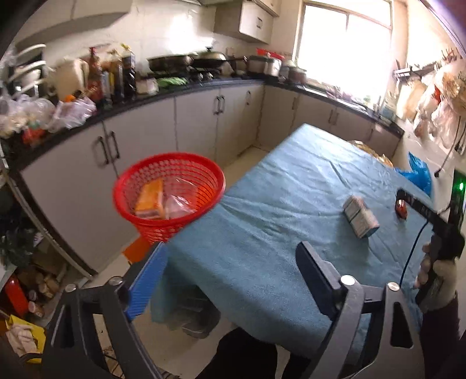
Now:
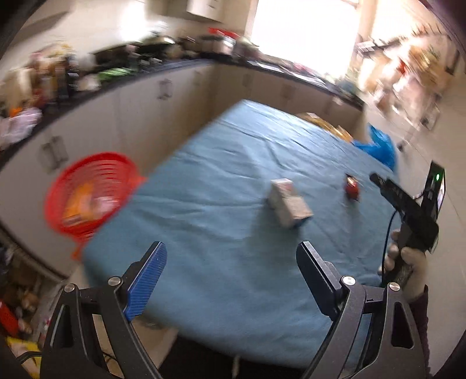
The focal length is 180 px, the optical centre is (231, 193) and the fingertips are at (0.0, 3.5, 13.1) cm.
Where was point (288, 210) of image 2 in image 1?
[366, 221]
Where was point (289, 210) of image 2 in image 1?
[367, 222]
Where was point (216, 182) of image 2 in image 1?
[299, 194]
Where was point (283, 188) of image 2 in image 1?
[360, 202]
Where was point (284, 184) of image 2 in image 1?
[360, 199]
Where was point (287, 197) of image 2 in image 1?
[364, 210]
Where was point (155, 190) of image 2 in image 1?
[247, 194]
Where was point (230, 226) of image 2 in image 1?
[318, 232]
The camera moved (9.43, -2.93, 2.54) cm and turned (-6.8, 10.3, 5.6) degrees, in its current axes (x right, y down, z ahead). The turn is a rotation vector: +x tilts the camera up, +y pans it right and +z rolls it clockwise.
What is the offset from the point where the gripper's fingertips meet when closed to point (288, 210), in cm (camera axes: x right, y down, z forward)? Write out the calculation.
Match in image 1: (366, 221)
Lens distortion: too large to triangulate
Estimated depth ~ 26.0 cm
Right of the camera ~ 8.5 cm
Down from the camera ~ 2.4 cm
Offset = (right, down, depth) - fingertips = (8.5, 2.4, 26.0) - (0.0, 3.5, 13.1) = (8.5, -1.1, 12.9) cm
Between the fingers? no
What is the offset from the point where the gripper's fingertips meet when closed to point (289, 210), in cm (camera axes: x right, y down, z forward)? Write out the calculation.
Match in image 1: (367, 222)
Lens distortion: too large to triangulate
Estimated depth ~ 25.7 cm
Right of the camera ~ 8.7 cm
Down from the camera ~ 2.5 cm
Offset = (right, down, depth) - fingertips = (8.7, 2.5, 25.7) - (0.0, 3.5, 13.1) = (8.7, -1.0, 12.6) cm
Between the fingers? no
